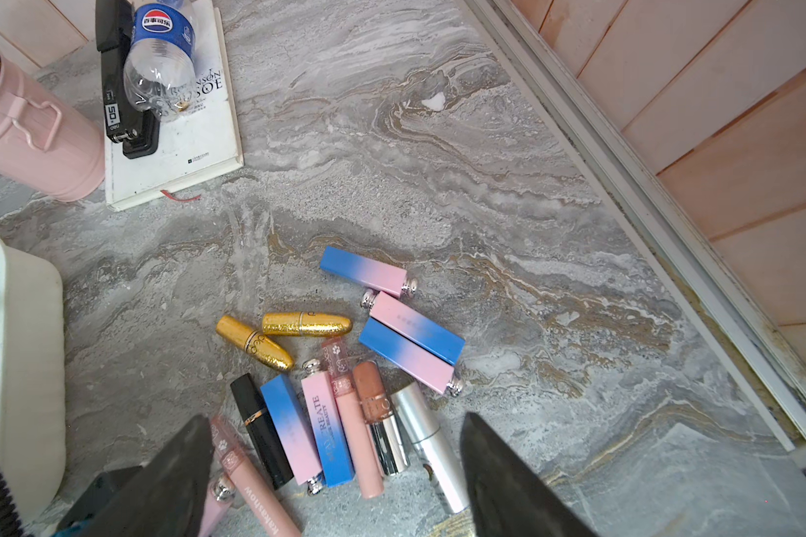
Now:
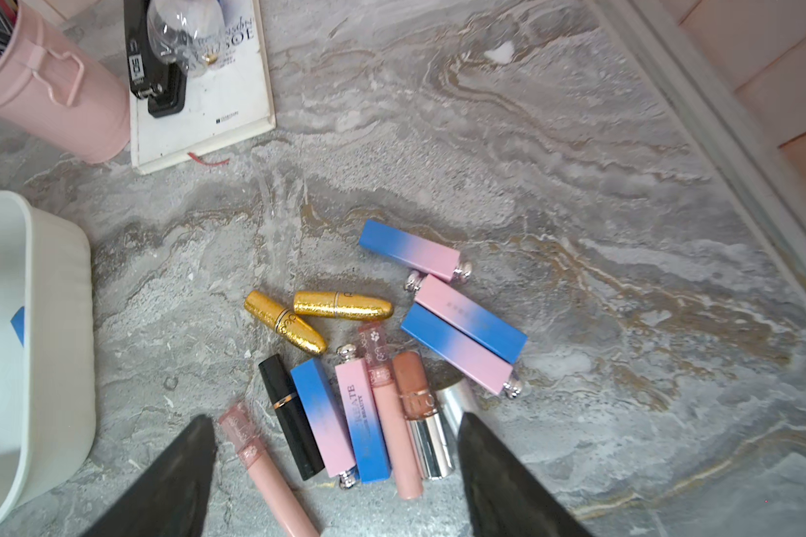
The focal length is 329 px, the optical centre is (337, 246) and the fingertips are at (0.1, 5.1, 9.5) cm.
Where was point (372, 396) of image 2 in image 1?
[335, 405]
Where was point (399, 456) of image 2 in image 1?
[361, 458]
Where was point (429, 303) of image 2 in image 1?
[382, 317]
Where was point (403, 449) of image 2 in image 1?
[364, 451]
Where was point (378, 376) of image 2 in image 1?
[340, 386]
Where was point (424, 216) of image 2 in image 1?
[377, 241]
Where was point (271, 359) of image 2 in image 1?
[242, 379]
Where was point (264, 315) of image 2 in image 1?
[234, 338]
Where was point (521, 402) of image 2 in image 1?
[465, 400]
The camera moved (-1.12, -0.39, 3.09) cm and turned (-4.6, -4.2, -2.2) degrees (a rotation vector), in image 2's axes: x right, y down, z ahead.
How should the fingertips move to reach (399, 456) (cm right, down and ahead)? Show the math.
Same point in image 1: (361, 458)
Lens distortion: small
Corrected for the turn = (361, 458) rotated by (4.6, 4.2, 2.2) degrees = (376, 425)
Disparity in y = 425 - 456 = -31 px
Pixels from centre = 425 - 246 = 179 px
Depth = (focal length * move down - pixels from centre * move ahead) / disparity = (329 * (-0.39) - 179 * 3.09) / (-31) = (-128.31 - 553.11) / (-31) = -681.42 / (-31) = 22.0 cm
Right of the camera ~ 4.1 cm
Down from the camera ~ 13.2 cm
From the fingertips = (right, down, depth) - fingertips = (4.1, 13.2, 22.0) - (0.1, 5.1, 9.5) = (4.0, 8.1, 12.5) cm
Would closing now pinch that exact spot? no
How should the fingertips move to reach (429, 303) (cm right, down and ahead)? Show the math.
Same point in image 1: (382, 317)
Lens distortion: small
Corrected for the turn = (382, 317) rotated by (4.6, 4.2, 2.2) degrees = (404, 293)
Disparity in x = 404 - 429 = -25 px
Pixels from centre = 404 - 337 = 67 px
Depth = (focal length * move right - pixels from centre * move ahead) / disparity = (329 * (-1.12) - 67 * 3.09) / (-25) = (-368.48 - 207.03) / (-25) = -575.51 / (-25) = 23.0 cm
Right of the camera ~ 6.4 cm
Down from the camera ~ 3.8 cm
From the fingertips = (right, down, depth) - fingertips = (6.4, 3.8, 23.0) - (0.1, 5.1, 9.5) = (6.3, -1.3, 13.5) cm
Would closing now pinch that exact spot? no
